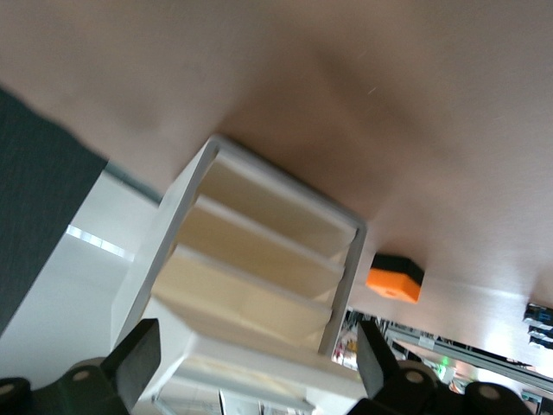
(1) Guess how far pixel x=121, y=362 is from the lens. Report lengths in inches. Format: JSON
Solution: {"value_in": 4.6}
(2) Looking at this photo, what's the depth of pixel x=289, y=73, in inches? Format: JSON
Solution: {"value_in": 11.5}
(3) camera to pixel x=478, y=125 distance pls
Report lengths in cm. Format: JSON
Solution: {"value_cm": 26.3}
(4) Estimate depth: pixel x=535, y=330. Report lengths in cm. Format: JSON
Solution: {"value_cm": 60.9}
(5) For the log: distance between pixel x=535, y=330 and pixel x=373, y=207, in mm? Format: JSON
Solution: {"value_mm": 428}
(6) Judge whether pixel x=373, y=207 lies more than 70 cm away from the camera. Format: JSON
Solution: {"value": false}
